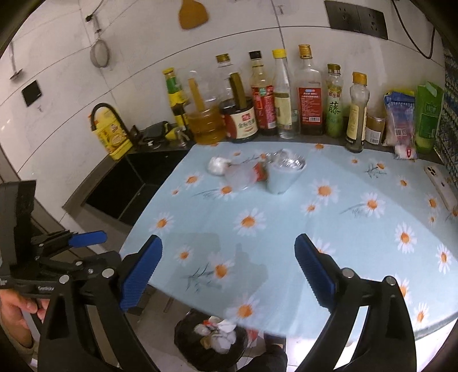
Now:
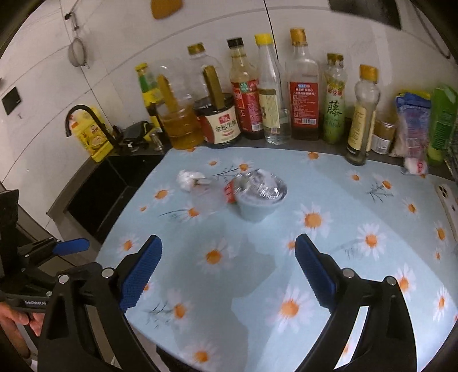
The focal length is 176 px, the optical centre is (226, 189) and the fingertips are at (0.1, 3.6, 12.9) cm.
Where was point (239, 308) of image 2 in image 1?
[275, 261]
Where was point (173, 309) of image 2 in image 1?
[214, 270]
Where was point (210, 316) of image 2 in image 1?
[250, 271]
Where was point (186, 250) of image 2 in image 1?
[221, 220]
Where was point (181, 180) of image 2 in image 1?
[213, 165]
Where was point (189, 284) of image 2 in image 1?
[228, 246]
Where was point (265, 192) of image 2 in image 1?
[289, 163]
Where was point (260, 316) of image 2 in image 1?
[293, 266]
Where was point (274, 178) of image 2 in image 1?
[295, 155]
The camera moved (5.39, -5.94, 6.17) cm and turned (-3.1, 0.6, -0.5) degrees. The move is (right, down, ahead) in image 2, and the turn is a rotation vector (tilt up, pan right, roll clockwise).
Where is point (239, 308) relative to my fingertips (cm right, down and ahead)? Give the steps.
Same point in image 1: (275, 261)
Lens distortion: too large to triangulate
Depth by eye ≈ 19.1 cm
Right of the camera ≈ 1.7 cm
Down from the camera ≈ 15.4 cm
Offset = (right, down, depth) - fingertips = (1.7, 15.4, 19.1) - (0.1, 3.6, 12.9) = (1.6, 11.8, 6.2) cm
Between the fingers? no
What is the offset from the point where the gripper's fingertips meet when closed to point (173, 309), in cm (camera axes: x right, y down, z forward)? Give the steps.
Same point in image 1: (214, 270)
Lens distortion: too large to triangulate
Depth by eye ≈ 20.4 cm
Right of the camera ≈ -7.8 cm
Down from the camera ≈ 17.5 cm
Offset = (right, down, depth) - fingertips = (-7.8, 17.5, 20.4) - (0.1, 3.6, 12.9) = (-7.9, 13.9, 7.5) cm
Between the fingers? no
